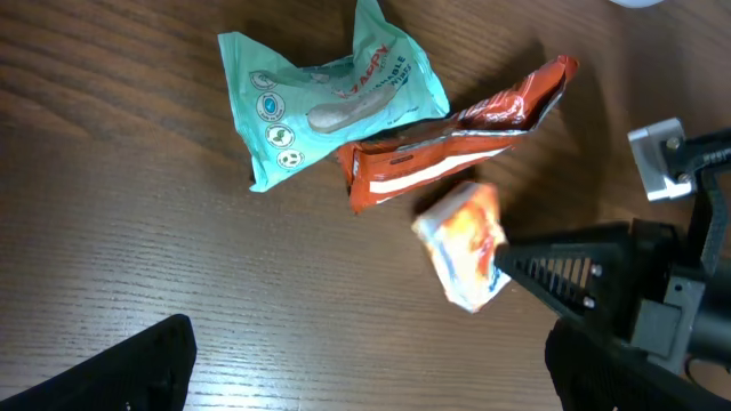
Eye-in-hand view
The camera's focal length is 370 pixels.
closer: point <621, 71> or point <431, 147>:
point <431, 147>
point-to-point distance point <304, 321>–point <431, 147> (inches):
5.3
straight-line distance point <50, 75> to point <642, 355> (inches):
12.7
